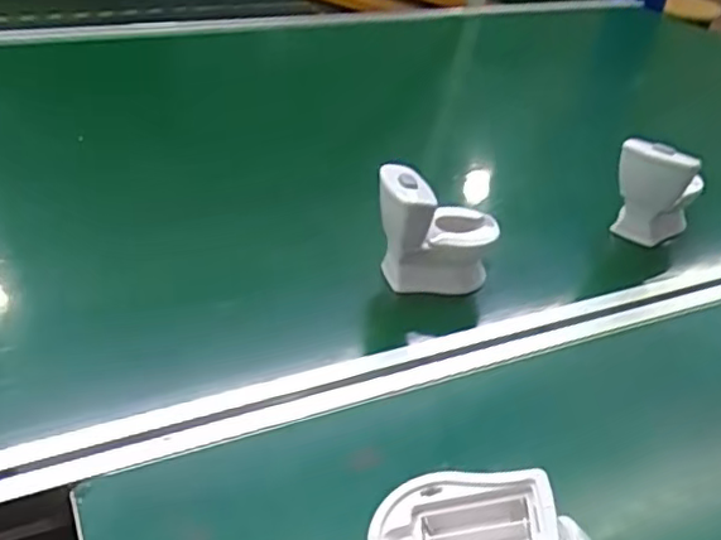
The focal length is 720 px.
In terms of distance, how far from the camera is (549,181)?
6.345 feet

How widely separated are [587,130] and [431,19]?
2.245ft

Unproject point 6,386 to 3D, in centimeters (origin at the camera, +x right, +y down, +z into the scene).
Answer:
(-55.7, 18.4, 111.0)

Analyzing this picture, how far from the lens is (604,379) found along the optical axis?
0.579 metres

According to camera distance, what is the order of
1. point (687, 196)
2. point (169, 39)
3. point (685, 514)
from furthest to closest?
point (169, 39) > point (687, 196) > point (685, 514)

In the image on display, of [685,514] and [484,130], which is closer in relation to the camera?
[685,514]

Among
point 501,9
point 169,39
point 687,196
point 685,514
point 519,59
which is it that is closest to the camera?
point 685,514

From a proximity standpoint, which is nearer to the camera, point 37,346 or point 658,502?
point 658,502

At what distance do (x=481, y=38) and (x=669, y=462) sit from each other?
1.048 m

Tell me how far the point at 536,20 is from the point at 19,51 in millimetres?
1011

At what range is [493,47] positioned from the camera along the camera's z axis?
4.875ft

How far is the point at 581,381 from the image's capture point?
1.878 ft

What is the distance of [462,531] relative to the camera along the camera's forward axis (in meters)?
0.348

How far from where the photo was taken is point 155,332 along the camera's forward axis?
148.3 centimetres

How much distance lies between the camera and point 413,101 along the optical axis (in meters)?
1.518

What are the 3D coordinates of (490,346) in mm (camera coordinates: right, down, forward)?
(99, 58, 556)

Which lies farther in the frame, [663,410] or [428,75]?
[428,75]

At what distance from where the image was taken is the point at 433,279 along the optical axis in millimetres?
613

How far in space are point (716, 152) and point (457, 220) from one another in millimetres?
1587

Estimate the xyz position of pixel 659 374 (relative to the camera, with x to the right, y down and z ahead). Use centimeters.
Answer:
(23.8, 8.3, 58.4)

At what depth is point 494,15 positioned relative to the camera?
142.4cm

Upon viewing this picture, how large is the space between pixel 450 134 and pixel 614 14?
1.471 ft

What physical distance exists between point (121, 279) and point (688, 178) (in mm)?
1045
